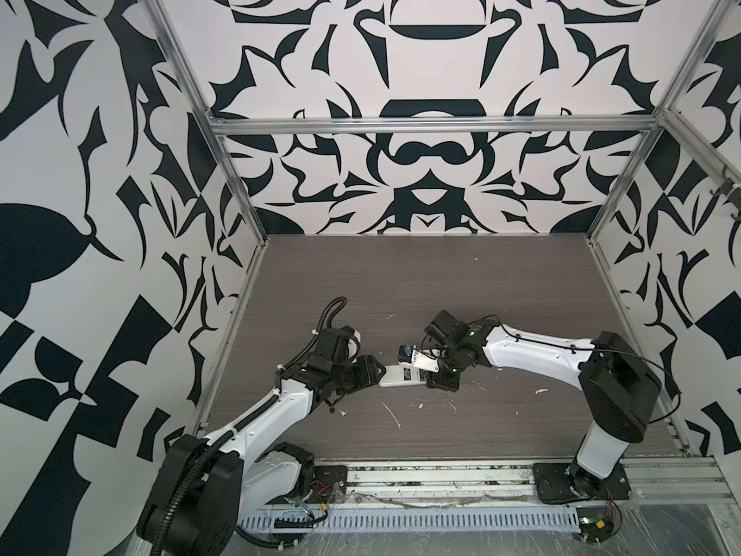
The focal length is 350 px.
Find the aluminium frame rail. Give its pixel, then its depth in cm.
(443, 126), 93.5 cm
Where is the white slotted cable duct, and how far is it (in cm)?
(548, 517), 72.3 cm
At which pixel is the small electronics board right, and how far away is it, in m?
(597, 523), 0.719 m
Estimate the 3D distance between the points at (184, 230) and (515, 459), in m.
0.966
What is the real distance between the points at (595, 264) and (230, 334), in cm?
118.7
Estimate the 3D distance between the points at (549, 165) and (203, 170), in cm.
100.6
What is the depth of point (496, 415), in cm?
85.4
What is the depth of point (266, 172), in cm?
107.8
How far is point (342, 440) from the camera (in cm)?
81.5
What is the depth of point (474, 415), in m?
0.855
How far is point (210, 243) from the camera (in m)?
0.978
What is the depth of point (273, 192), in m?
1.134
